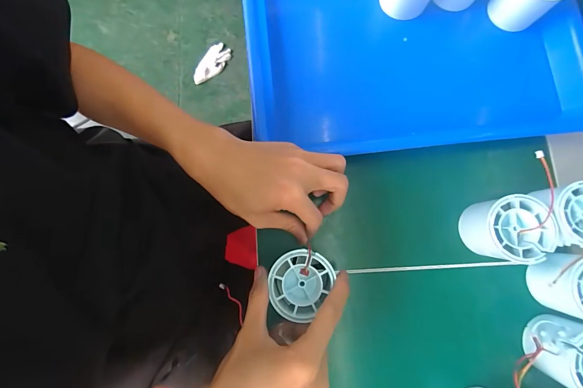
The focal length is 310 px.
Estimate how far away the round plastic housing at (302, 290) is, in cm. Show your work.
Endpoints: (317, 252), (279, 314)
Actual span ~ 6.1 cm
Span in the image = sqrt((317 - 279)**2 + (314 - 252)**2) = 73 px
Distance = focal length * actual span / span in the image = 310 * 6.1 / 73 = 25.9 cm
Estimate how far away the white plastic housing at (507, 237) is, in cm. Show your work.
Endpoints: (457, 229), (557, 229)
Actual span ~ 9.1 cm
Span in the image = 557 - 457 = 100 px
Distance = focal length * actual span / span in the image = 310 * 9.1 / 100 = 28.2 cm
